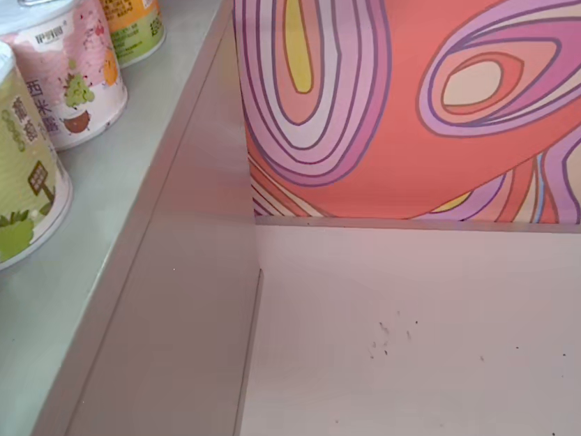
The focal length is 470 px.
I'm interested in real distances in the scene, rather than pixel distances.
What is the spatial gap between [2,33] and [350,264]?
510 mm

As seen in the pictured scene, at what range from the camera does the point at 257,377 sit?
525 millimetres

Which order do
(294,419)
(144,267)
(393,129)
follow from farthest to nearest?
1. (393,129)
2. (294,419)
3. (144,267)

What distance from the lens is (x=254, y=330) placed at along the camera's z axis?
0.563m

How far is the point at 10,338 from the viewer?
15.2 centimetres

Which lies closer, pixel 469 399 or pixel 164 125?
pixel 164 125

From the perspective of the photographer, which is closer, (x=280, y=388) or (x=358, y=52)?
(x=280, y=388)

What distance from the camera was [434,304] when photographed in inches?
23.39

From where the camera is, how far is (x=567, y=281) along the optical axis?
61.3cm

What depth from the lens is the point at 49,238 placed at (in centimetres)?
18.7

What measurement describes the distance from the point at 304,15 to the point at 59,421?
502 millimetres

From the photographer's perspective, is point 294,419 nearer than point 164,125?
No

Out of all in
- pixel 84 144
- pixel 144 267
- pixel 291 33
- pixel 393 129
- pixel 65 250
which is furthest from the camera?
pixel 393 129

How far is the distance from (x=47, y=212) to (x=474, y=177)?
594 millimetres

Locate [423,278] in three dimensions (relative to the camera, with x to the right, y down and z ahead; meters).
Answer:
(0.158, 0.072, 0.621)

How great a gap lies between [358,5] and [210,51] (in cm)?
27.8

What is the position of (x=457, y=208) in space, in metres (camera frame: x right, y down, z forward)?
(0.224, -0.011, 0.705)

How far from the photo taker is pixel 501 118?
2.019 feet

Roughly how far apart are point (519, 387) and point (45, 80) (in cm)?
51.6

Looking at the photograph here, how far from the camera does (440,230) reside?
0.677 meters

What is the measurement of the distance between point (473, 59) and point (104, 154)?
47.4 centimetres

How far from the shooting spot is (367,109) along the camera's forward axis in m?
0.619

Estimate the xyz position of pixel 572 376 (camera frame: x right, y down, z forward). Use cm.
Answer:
(28.0, 15.2, 53.0)
